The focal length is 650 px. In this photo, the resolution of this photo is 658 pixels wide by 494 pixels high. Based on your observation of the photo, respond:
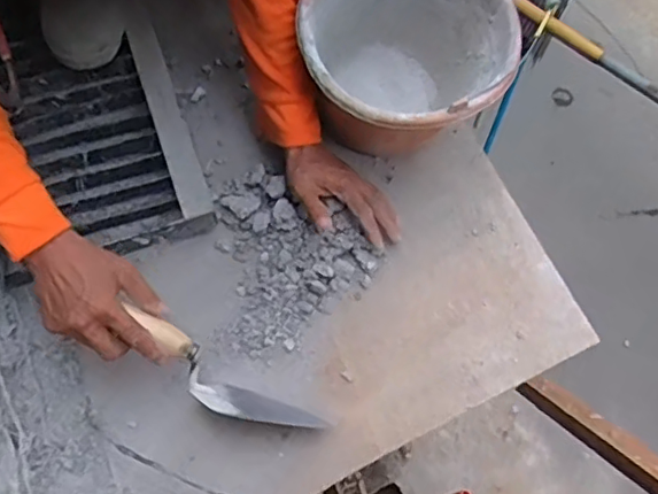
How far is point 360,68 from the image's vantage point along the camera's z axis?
0.952m

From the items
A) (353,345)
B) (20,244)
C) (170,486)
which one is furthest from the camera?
(353,345)

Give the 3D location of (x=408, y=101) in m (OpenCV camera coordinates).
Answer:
(0.119, -0.218, 0.965)

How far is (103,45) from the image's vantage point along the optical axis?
34.80 inches

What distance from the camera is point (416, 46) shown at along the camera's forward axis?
36.98 inches

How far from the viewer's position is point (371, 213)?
2.740ft

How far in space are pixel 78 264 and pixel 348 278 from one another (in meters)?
0.331

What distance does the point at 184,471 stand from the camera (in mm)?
749

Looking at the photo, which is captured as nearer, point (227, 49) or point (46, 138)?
point (46, 138)

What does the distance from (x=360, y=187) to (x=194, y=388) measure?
1.043 feet

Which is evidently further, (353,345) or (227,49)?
(227,49)

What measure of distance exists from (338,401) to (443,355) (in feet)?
0.488

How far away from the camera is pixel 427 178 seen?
915mm

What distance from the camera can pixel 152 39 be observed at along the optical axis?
92.9cm

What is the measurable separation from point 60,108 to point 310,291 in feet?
1.397

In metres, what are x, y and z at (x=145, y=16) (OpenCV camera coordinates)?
(-0.262, -0.330, 0.930)

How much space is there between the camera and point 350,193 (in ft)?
2.713

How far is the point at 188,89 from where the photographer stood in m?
0.934

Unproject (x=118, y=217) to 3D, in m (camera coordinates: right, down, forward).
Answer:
(-0.269, -0.038, 0.847)

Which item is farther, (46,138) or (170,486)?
(46,138)

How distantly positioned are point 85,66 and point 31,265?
318mm

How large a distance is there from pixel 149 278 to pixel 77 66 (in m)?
0.297

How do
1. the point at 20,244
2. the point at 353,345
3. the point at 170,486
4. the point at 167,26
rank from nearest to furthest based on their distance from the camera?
1. the point at 20,244
2. the point at 170,486
3. the point at 353,345
4. the point at 167,26
